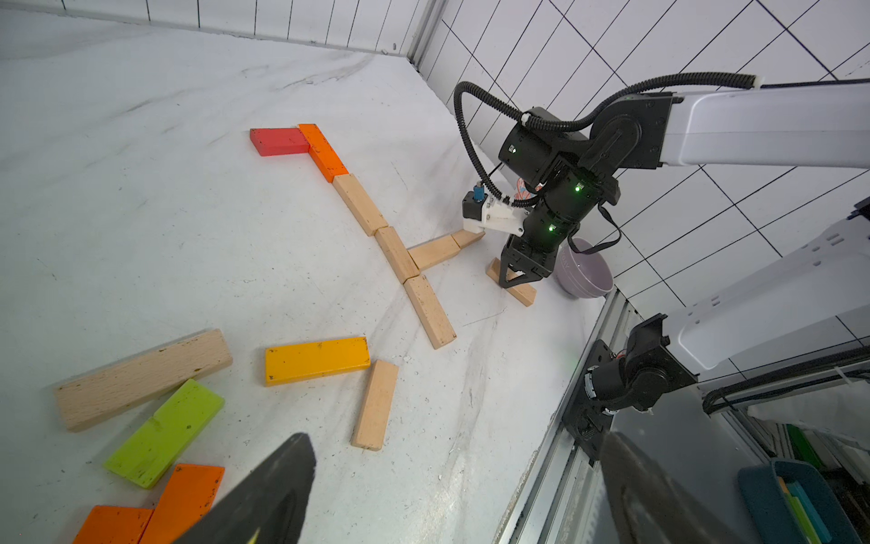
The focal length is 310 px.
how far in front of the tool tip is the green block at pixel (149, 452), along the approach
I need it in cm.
Looks like 6.9 centimetres.

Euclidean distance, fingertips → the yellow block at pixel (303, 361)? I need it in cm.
22.5 centimetres in a straight line.

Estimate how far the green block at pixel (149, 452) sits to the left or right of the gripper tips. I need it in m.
It comes to 0.200 metres to the left.

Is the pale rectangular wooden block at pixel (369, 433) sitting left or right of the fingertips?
Easy: left.

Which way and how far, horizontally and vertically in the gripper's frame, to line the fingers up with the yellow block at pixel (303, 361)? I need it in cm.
To line the gripper up with the yellow block at pixel (303, 361) in its own frame, it should move 13.2 centimetres to the left and 10.3 centimetres down.

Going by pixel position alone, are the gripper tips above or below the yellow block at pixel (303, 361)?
In the photo, the gripper tips are below the yellow block at pixel (303, 361).

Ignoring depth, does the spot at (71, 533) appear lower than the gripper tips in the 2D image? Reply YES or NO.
YES.

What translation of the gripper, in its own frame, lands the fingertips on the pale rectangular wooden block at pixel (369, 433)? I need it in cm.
Move the gripper 7.2 centimetres to the left, 15.8 centimetres down and 12.3 centimetres forward.

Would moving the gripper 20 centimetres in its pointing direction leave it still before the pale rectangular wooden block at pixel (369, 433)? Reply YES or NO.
NO.

